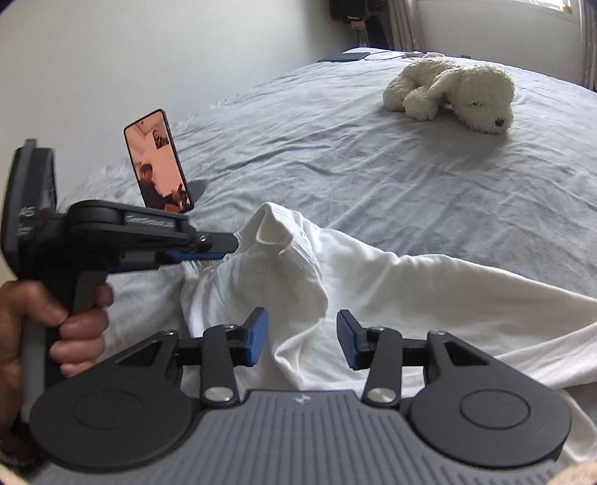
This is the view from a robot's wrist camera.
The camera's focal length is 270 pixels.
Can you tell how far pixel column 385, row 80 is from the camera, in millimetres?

699

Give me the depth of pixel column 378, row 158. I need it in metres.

0.34

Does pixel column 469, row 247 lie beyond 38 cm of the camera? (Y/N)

N

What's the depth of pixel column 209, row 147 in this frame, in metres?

0.56

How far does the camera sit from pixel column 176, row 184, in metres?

0.36

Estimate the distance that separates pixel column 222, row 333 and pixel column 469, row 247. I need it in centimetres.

21

